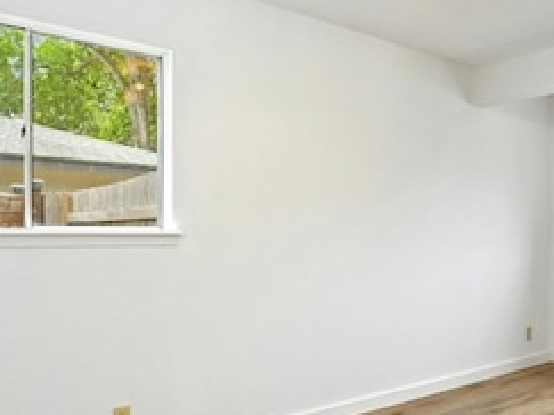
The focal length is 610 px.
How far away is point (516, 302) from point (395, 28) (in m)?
2.52

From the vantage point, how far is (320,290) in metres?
3.69

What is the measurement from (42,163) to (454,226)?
2.88 metres

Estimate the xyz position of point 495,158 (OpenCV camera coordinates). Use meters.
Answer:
(1.81, -0.40, 4.76)

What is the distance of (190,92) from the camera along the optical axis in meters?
3.23

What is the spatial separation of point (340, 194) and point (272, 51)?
37.5 inches

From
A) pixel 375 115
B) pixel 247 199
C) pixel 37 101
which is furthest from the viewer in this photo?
pixel 375 115

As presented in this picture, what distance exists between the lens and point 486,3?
339 cm

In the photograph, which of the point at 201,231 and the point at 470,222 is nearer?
the point at 201,231

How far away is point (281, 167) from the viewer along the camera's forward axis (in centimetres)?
355

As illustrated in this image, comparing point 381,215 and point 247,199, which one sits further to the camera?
point 381,215

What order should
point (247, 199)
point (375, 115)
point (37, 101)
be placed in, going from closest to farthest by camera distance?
point (37, 101), point (247, 199), point (375, 115)

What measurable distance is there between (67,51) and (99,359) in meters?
1.42

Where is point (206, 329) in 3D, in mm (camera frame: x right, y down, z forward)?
(-345, 646, 3231)

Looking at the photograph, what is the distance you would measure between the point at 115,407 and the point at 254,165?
142 cm

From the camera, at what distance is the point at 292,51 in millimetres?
3620

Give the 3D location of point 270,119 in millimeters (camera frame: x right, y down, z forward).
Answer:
(-11, -492, 3514)

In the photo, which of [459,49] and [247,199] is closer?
[247,199]

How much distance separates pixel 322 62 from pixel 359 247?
1.18m

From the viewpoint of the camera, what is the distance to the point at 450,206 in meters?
4.44

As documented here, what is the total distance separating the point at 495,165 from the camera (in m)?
4.76

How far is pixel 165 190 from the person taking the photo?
126 inches

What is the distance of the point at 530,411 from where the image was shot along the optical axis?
370 centimetres
